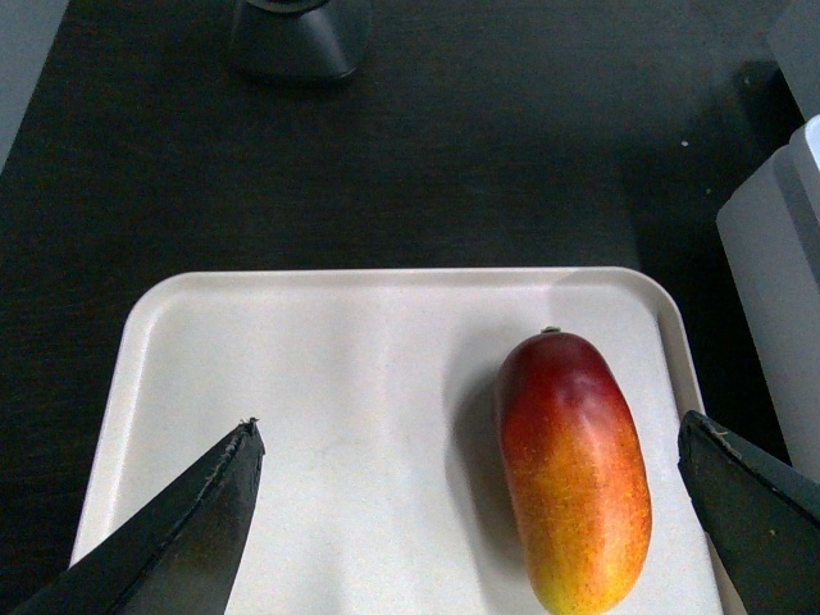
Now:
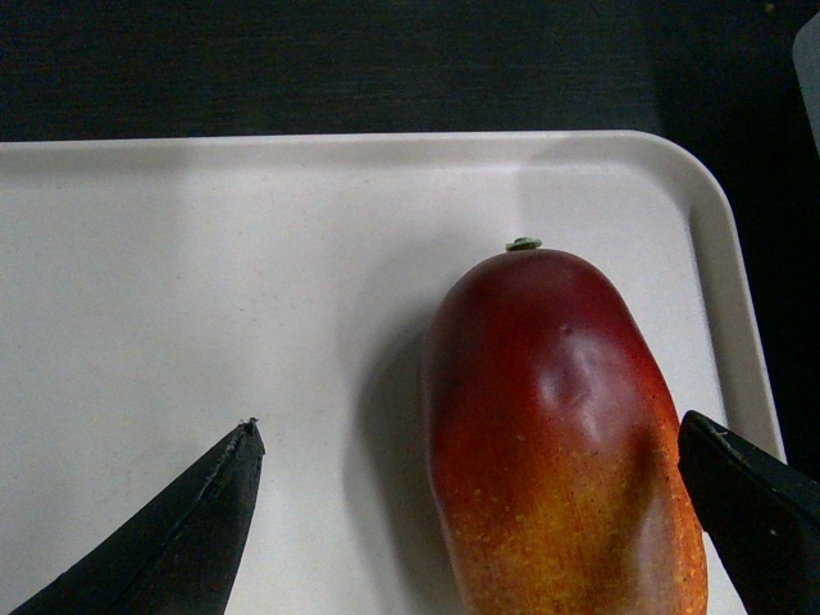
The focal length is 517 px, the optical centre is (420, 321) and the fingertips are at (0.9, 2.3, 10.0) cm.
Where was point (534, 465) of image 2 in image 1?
[554, 433]
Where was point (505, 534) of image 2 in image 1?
[539, 468]
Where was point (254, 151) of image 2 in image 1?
[394, 277]
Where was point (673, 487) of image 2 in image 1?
[626, 449]
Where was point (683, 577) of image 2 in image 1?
[631, 494]
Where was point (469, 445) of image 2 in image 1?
[521, 425]
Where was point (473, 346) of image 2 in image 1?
[522, 380]
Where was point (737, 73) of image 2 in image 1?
[689, 231]
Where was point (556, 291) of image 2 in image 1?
[568, 353]
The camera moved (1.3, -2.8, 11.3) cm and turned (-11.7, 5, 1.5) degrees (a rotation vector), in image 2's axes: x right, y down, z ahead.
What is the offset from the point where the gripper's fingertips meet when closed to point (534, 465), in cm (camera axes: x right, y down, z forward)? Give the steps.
In image 1: (554, 433)
Lens distortion: small
Corrected for the turn = (554, 433) rotated by (11.7, -5, -1.5) degrees = (506, 322)
Shift in y = 322 - 465 = -143 px
Pixels from centre = 322 - 321 = 1 px
Depth = (focal length * move down - pixels from centre * move ahead) / shift = (517 * (-2.8) - 1 * 11.3) / (-143) = (-1447.6 - 11.3) / (-143) = -1458.9 / (-143) = 10.2 cm
Right of the camera = (x - centre x) * depth / focal length = (534 - 420) * 10.2 / 517 = 2.2 cm
Down from the camera = (y - centre y) * depth / focal length = (465 - 321) * 10.2 / 517 = 2.8 cm
Offset = (right, down, depth) - fingertips = (2.2, 2.8, 10.2) - (0.9, 2.3, 10.0) = (1.3, 0.5, 0.2) cm
Would the fingertips close on that exact spot? yes
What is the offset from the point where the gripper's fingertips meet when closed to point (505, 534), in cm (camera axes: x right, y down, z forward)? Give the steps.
In image 1: (539, 468)
Lens distortion: small
Corrected for the turn = (539, 468) rotated by (11.7, -5, -1.5) degrees = (491, 355)
Shift in y = 355 - 534 = -179 px
Pixels from centre = 355 - 321 = 34 px
Depth = (focal length * move down - pixels from centre * move ahead) / shift = (517 * (-2.8) - 34 * 11.3) / (-179) = (-1447.6 - 384.2) / (-179) = -1831.8 / (-179) = 10.2 cm
Right of the camera = (x - centre x) * depth / focal length = (505 - 420) * 10.2 / 517 = 1.7 cm
Down from the camera = (y - centre y) * depth / focal length = (534 - 321) * 10.2 / 517 = 4.2 cm
Offset = (right, down, depth) - fingertips = (1.7, 4.2, 10.2) - (0.9, 2.3, 10.0) = (0.8, 1.9, 0.2) cm
Would the fingertips close on that exact spot? no
